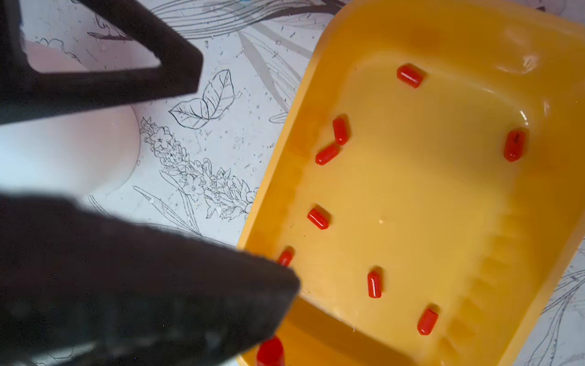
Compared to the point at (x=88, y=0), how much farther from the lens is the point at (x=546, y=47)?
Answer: Something like 0.088 meters.
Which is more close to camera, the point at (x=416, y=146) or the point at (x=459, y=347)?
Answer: The point at (x=459, y=347) is closer to the camera.
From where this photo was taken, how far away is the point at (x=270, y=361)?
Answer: Estimated at 0.082 meters.
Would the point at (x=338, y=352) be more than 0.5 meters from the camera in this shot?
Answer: no
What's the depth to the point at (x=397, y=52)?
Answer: I'd say 0.238 meters.
